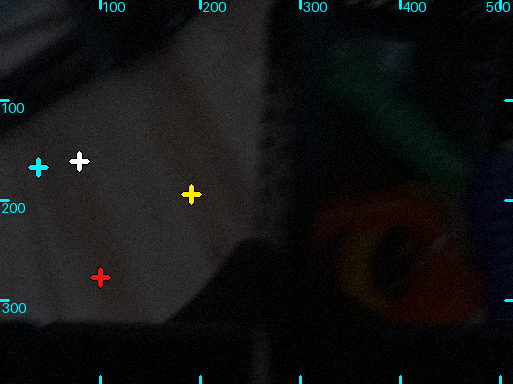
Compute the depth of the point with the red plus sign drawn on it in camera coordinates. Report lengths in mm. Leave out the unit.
374
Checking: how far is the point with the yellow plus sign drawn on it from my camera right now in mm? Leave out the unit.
382
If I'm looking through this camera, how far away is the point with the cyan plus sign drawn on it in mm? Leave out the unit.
423
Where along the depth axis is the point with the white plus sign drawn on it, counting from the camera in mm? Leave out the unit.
415
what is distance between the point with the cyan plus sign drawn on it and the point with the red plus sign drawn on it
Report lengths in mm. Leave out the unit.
174
